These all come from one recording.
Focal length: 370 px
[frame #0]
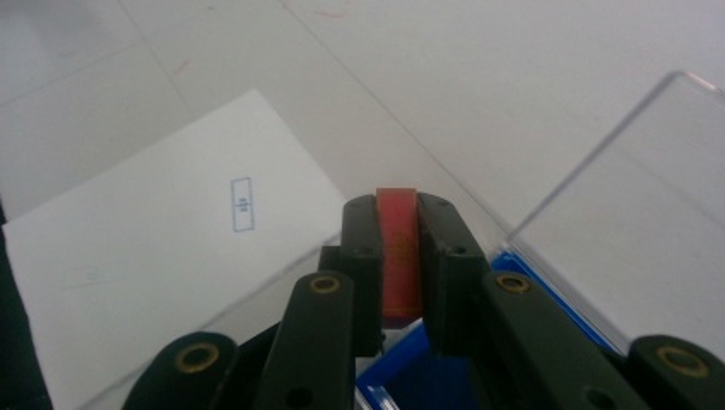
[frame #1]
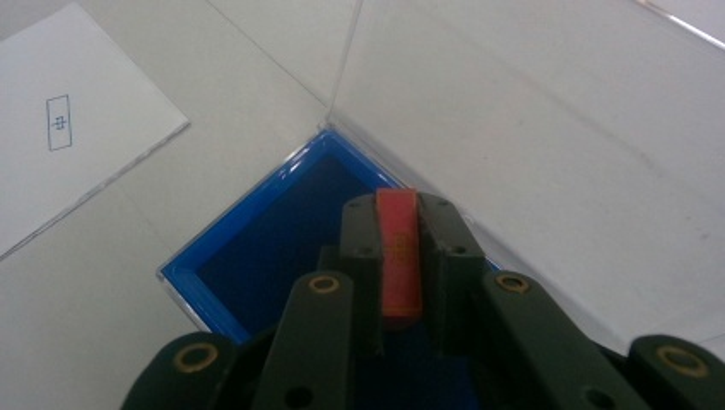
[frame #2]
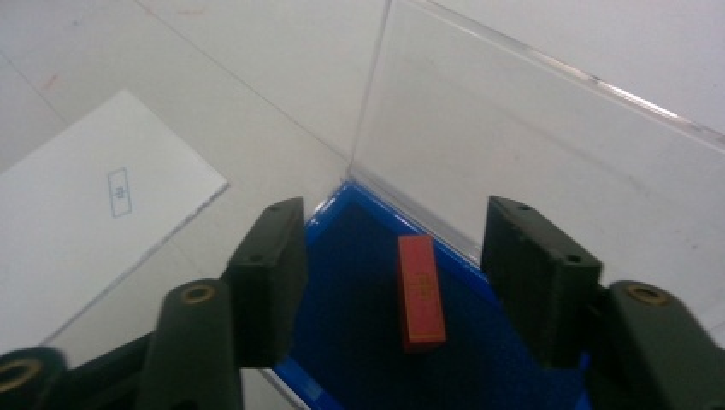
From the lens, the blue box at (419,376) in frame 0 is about 5 in away.
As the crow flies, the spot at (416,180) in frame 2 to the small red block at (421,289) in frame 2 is 3 in.
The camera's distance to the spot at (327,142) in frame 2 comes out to 8 in.
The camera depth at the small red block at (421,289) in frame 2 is 5 in.
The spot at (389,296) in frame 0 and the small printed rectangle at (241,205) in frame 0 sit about 5 in from each other.
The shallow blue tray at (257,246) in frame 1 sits 5 in from the camera.
